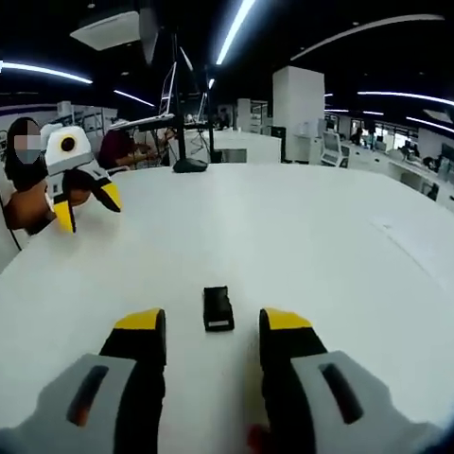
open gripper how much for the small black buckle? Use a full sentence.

The real width of the small black buckle is roughly 2.1 centimetres.

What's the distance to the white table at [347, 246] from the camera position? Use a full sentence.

The scene depth at the white table is 20.9 centimetres.

